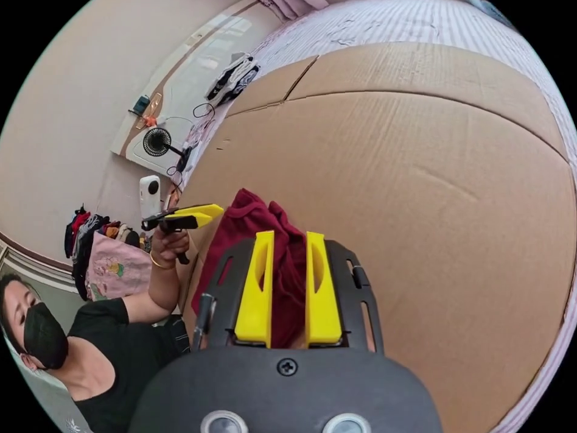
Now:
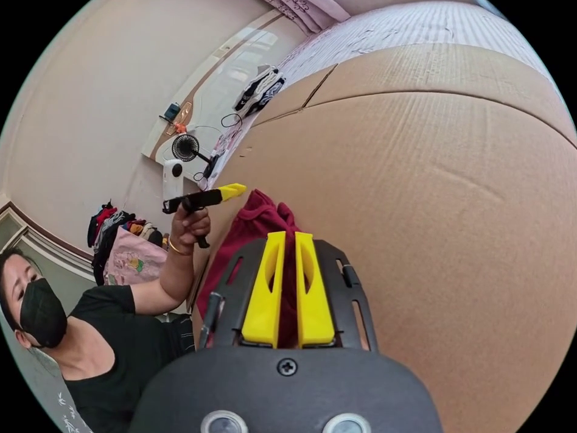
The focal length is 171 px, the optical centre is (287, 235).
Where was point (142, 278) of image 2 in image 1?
[124, 283]
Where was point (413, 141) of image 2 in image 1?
[398, 143]
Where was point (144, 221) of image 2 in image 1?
[119, 223]
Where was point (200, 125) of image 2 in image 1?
[171, 116]
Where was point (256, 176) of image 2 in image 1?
[239, 171]
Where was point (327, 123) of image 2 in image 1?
[312, 119]
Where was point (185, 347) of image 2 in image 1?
[181, 349]
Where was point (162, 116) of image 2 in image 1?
[131, 110]
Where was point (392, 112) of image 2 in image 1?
[378, 113]
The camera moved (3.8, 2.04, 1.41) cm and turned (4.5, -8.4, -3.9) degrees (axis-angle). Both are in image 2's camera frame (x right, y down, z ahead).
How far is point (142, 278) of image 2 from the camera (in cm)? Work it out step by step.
In image 1: (124, 283)
Lens distortion: too large to triangulate
Depth ≈ 133.1 cm
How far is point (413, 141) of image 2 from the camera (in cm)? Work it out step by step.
In image 1: (398, 143)
Lens distortion: too large to triangulate
Depth ≈ 19.9 cm
